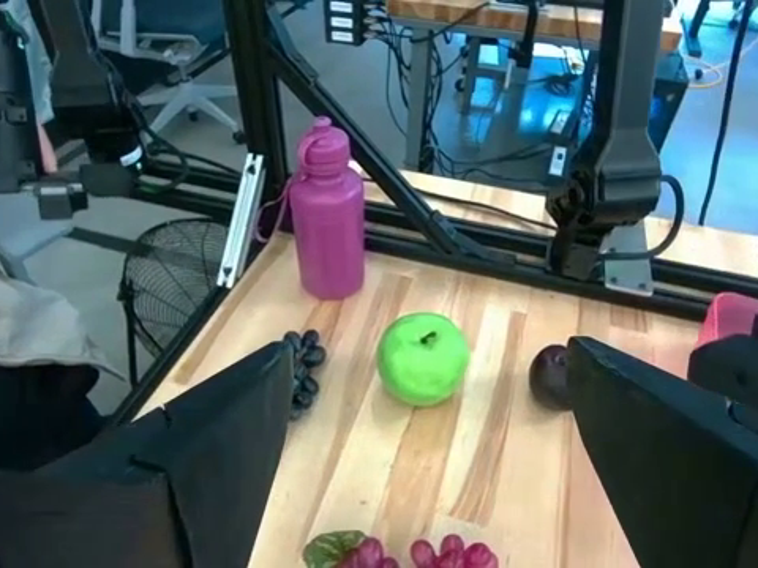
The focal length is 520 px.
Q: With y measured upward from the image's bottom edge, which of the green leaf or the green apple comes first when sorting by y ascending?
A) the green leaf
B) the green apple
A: A)
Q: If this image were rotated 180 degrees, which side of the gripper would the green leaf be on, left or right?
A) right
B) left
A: A)
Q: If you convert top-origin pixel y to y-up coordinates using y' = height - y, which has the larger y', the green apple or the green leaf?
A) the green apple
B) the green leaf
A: A)
